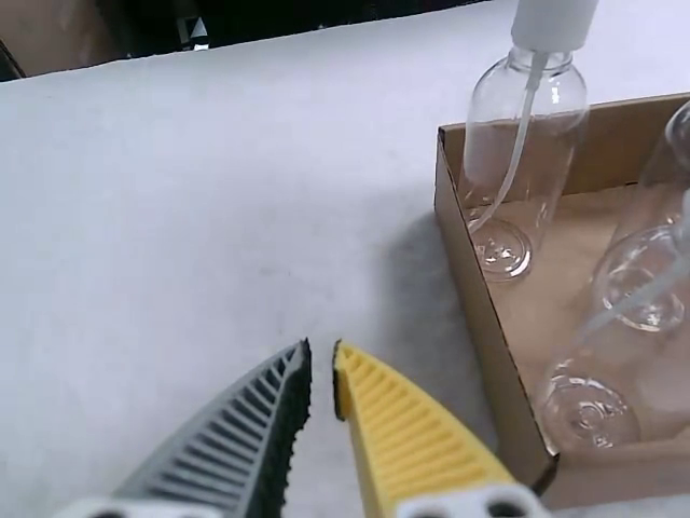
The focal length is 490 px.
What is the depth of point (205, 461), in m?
0.088
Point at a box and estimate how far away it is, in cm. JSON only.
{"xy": [515, 318], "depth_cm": 21.3}
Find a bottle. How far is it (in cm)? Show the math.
Position in the image: (528, 107)
Edges: (467, 123), (575, 148)
Span in pixels = sqrt((575 - 467)**2 + (148 - 123)**2) = 111 px
Physical span ~ 4.0 cm
Depth = focal length * physical span / span in pixels = 490 * 4.0 / 111 = 17.7 cm
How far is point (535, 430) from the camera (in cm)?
13.3
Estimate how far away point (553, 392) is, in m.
0.189
